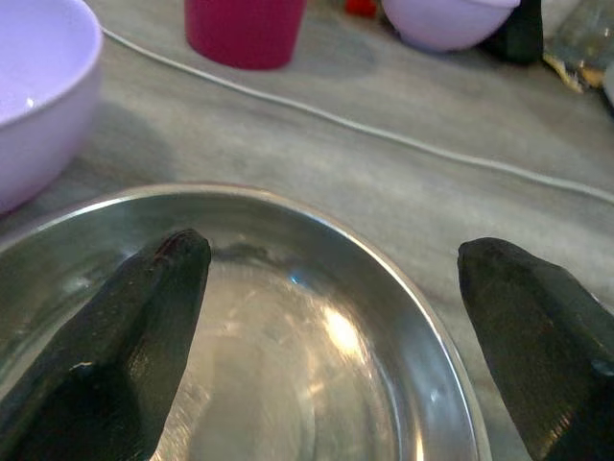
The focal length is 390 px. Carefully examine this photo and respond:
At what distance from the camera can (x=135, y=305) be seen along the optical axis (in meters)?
0.064

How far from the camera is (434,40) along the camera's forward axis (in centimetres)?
37.1

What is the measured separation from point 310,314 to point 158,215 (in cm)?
6.8

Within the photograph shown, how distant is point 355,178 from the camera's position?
0.740 ft

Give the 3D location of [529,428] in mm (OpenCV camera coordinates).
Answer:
(41, 37, 71)

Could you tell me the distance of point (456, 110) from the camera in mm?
307

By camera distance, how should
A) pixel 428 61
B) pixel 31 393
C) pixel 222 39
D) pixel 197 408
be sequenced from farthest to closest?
1. pixel 428 61
2. pixel 222 39
3. pixel 197 408
4. pixel 31 393

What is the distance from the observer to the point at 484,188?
0.808ft

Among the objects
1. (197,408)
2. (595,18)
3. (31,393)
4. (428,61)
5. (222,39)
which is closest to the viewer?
(31,393)

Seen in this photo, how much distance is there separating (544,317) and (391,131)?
21.5 centimetres

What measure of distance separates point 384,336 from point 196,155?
0.135m

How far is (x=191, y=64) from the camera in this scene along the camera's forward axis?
0.267m

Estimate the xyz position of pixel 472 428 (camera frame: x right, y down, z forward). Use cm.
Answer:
(5.1, 6.2, 11.7)

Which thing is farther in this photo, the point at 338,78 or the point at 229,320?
the point at 338,78

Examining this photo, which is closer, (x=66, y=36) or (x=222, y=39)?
(x=66, y=36)

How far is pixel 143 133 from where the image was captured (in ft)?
0.692

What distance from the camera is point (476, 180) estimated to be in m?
0.251

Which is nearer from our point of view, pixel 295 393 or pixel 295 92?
pixel 295 393

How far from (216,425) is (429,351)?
7.5 centimetres

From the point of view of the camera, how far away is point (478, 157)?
0.880 feet

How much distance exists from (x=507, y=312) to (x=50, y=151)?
0.484 feet

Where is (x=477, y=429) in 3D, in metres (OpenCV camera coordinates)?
(0.052, 0.062, 0.118)
